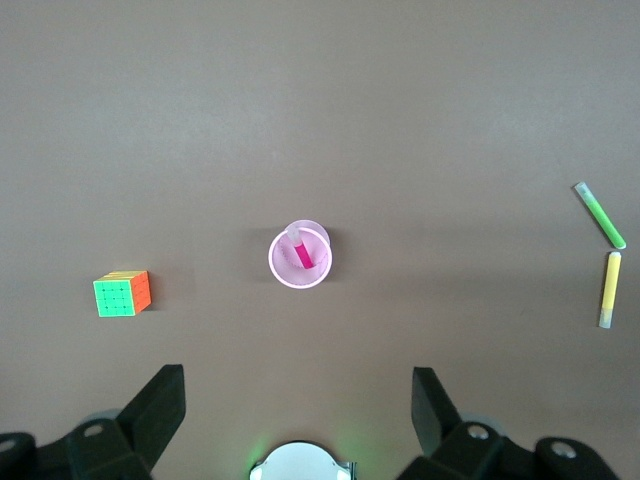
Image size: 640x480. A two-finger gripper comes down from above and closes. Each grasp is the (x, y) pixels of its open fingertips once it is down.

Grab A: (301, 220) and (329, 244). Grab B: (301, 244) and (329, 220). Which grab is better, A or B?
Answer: B

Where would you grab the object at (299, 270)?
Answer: [[276, 229], [335, 246]]

